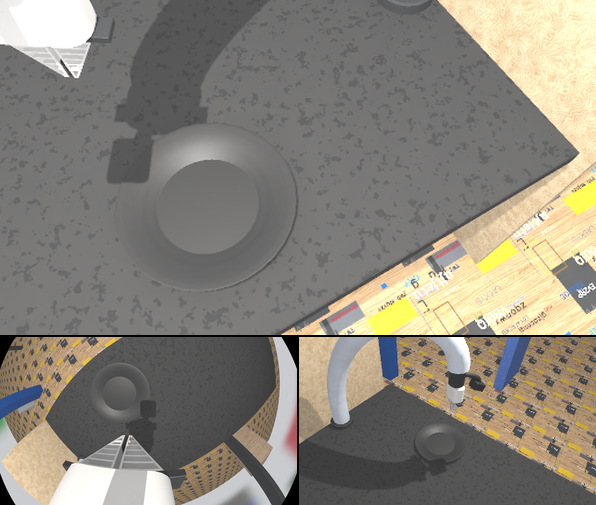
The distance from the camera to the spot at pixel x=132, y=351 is 26.1 cm.
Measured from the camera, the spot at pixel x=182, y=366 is 29.4 cm away.
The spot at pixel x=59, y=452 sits 38.5 cm from the camera.
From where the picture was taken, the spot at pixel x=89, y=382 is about 29.1 cm away.
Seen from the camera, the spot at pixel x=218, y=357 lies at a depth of 27.4 cm.
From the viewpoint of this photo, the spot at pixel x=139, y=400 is 32.8 cm away.
